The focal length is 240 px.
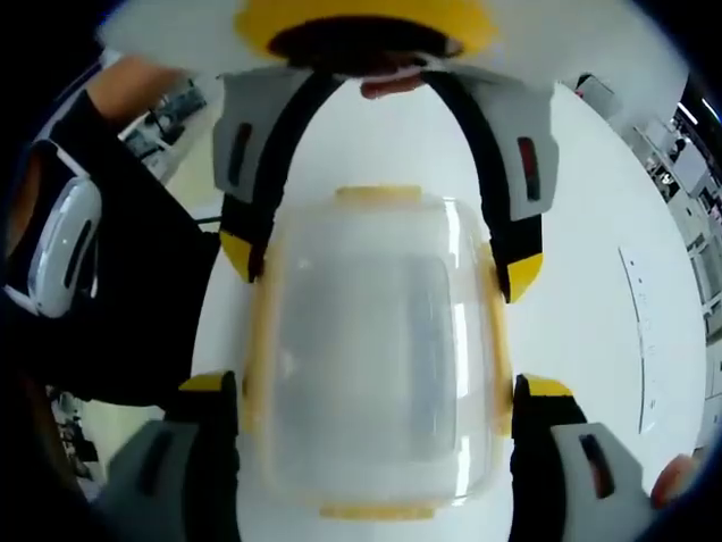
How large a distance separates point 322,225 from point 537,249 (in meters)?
0.209

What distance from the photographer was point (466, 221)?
0.244m

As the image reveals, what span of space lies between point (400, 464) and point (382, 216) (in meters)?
0.242

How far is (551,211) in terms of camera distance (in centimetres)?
24.4

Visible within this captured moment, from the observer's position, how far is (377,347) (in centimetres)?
19.4

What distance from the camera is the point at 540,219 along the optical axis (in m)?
0.084

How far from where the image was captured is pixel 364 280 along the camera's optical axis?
22.2 cm

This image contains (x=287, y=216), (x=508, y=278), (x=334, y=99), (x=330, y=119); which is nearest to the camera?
(x=508, y=278)

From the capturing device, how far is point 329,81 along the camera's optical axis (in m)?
0.067

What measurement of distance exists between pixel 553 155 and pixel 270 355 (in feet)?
0.784

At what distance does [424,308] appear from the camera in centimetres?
20.5

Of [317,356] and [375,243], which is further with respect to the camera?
[375,243]

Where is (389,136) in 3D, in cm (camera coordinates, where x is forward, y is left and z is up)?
(32.6, -4.2, 20.7)

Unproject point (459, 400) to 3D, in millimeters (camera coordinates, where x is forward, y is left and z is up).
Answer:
(166, -80, -108)

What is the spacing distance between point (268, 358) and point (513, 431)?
195 mm

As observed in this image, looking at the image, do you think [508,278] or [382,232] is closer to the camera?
[508,278]

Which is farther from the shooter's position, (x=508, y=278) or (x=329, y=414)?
(x=329, y=414)

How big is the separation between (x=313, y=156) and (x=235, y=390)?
1.026 feet

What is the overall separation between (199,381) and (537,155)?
16.8 cm

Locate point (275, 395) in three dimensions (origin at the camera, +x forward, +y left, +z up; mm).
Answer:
(180, 76, -109)

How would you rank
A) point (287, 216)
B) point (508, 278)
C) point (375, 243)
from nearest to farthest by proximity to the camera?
point (508, 278) → point (375, 243) → point (287, 216)

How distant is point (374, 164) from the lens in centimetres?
29.5

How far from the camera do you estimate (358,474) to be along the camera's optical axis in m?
0.144
